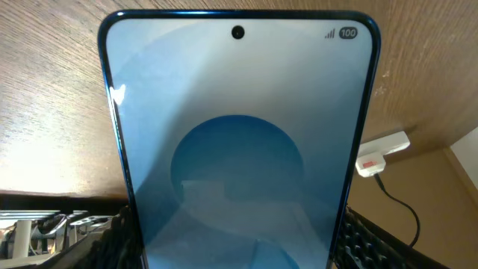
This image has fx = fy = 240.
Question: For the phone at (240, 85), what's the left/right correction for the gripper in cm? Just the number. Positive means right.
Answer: 0.1

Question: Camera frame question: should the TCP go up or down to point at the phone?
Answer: up

